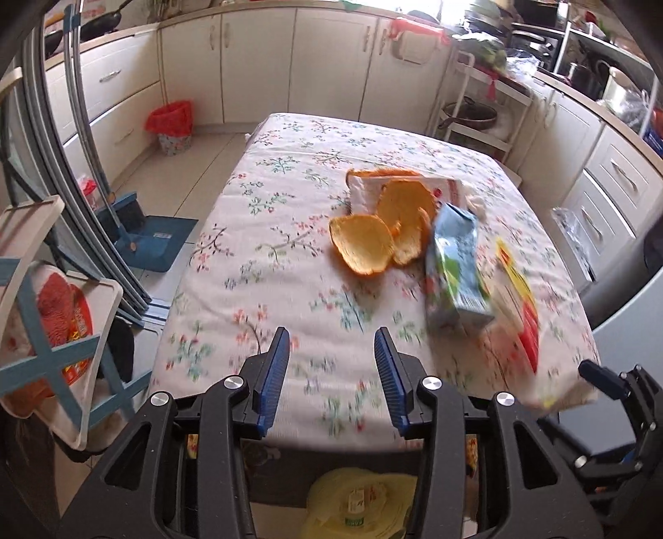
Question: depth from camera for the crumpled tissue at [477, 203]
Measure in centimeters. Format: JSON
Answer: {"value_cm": 30.7}

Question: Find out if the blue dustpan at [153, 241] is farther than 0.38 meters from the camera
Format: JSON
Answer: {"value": true}

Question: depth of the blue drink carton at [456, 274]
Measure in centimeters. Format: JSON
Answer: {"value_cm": 18.6}

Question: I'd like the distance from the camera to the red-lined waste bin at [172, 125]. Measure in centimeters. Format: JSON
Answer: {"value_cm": 93.0}

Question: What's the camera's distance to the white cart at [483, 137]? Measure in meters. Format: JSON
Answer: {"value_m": 0.890}

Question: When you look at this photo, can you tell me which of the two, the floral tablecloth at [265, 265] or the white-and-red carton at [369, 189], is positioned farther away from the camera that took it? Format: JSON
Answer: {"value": "white-and-red carton"}

